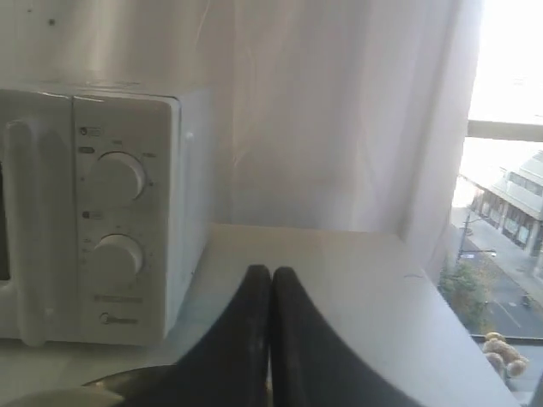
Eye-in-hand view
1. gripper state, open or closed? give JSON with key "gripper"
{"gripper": "closed"}
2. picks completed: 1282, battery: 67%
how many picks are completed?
1282 picks
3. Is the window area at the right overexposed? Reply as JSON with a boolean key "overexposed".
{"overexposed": true}
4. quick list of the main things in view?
microwave, curtain, table, window, plush toy, gripper
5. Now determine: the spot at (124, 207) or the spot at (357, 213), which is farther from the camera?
The spot at (357, 213) sits farther back.
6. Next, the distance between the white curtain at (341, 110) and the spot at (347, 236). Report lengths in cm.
Roughly 20.9 cm.
